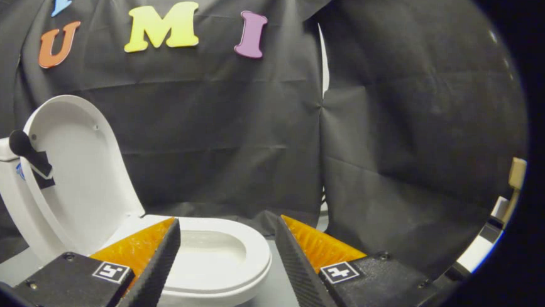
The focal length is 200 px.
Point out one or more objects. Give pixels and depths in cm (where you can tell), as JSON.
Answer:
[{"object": "black cloth wall", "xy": [213, 131], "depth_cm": 101.3}, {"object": "white toilet tank", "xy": [3, 154]}, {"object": "toilet lid", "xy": [78, 170], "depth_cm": 34.1}, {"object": "toilet seat", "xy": [226, 270]}]

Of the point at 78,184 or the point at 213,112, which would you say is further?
the point at 213,112

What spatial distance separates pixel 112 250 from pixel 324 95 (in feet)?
3.34

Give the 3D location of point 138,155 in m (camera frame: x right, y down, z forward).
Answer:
(-0.707, 0.024, 0.913)

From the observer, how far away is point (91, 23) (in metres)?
0.51

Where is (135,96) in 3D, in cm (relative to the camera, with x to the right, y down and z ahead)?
(-66.4, -32.1, 79.4)

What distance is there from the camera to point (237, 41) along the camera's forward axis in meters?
0.88

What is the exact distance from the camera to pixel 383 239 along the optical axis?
57.8 cm

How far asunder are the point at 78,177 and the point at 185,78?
73.3 centimetres

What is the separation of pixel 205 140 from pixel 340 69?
0.78 metres

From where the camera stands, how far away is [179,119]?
0.93 m

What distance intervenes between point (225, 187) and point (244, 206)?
6.85 inches

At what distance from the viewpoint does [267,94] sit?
103.1cm

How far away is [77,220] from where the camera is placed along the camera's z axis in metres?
0.30

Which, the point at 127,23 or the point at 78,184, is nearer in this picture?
the point at 78,184

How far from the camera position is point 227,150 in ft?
3.51

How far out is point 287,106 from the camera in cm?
103.6

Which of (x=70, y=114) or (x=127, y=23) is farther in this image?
(x=127, y=23)
